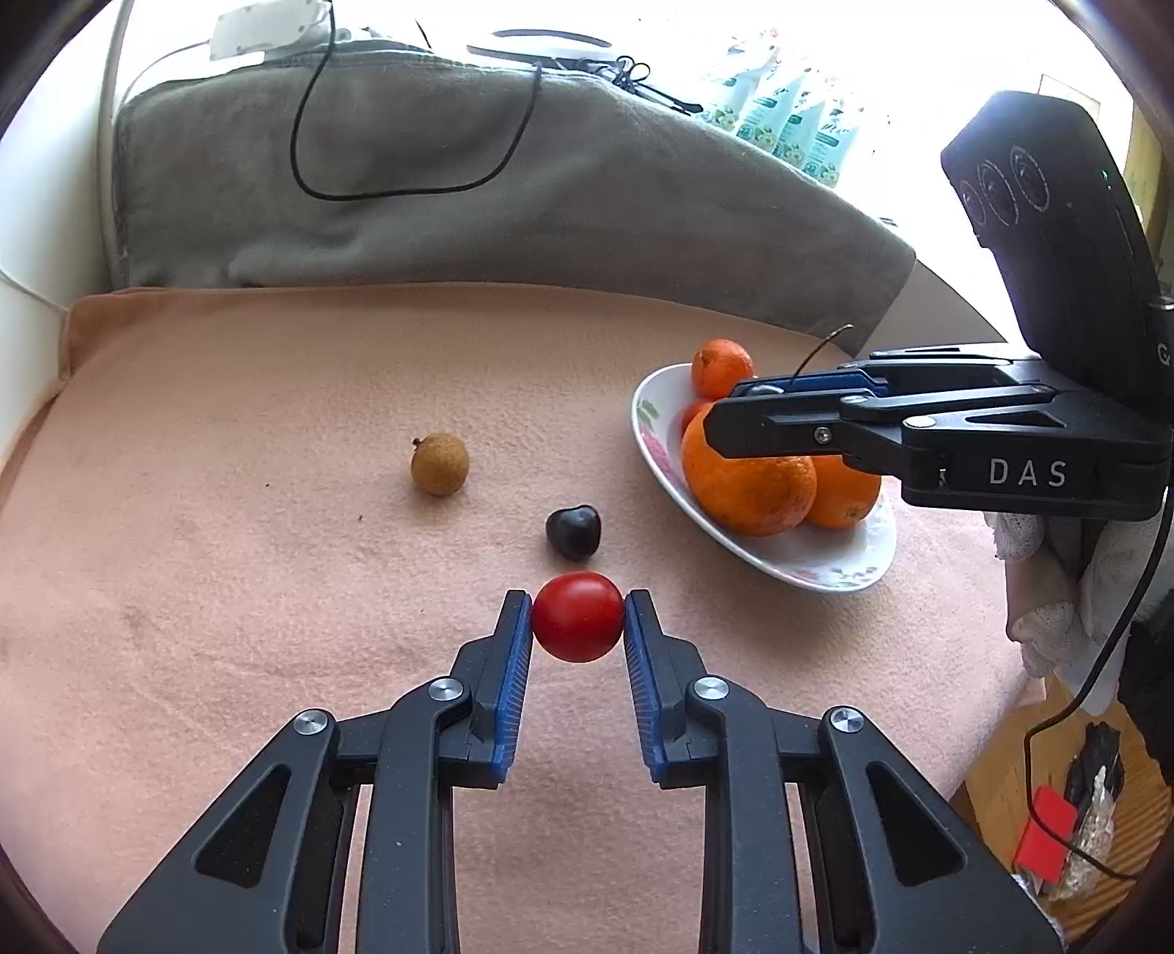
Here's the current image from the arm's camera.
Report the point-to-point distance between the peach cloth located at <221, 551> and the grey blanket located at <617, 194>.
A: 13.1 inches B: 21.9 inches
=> A: 13.1 inches
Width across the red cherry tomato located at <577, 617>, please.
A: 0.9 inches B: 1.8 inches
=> A: 0.9 inches
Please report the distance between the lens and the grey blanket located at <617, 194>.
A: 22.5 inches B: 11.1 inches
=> B: 11.1 inches
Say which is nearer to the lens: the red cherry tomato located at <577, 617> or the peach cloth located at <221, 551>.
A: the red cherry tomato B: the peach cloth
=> A: the red cherry tomato
